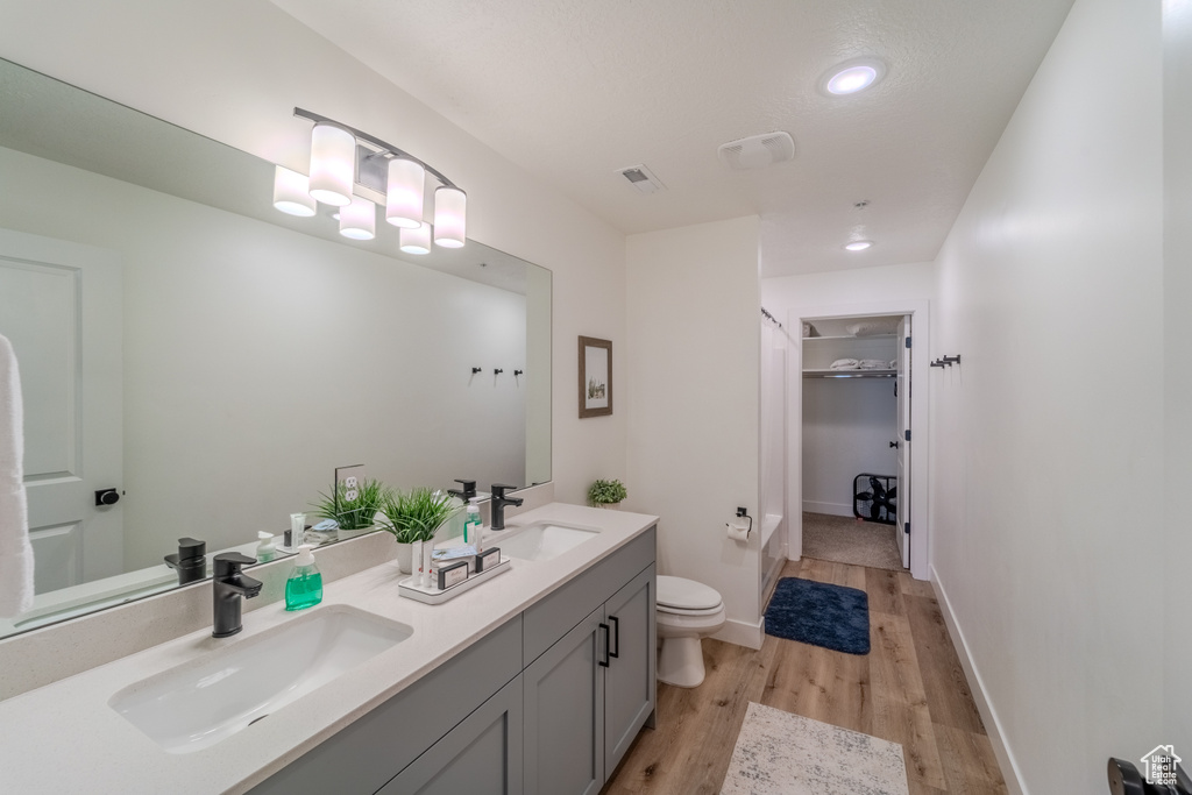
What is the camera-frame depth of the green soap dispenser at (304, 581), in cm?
119.3
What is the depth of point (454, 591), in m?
1.239
